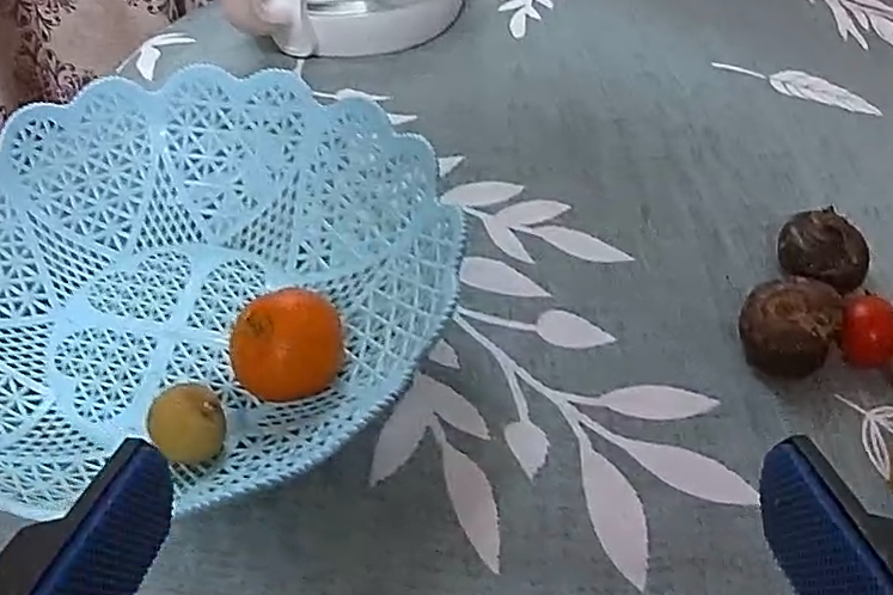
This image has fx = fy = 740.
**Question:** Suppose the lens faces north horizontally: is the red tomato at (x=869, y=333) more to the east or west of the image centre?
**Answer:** east

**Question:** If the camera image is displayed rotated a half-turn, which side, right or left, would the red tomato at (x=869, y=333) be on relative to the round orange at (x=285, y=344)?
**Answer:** left

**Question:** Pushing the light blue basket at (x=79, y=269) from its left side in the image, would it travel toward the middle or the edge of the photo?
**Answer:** the middle

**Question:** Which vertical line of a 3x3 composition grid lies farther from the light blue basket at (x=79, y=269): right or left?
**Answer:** right

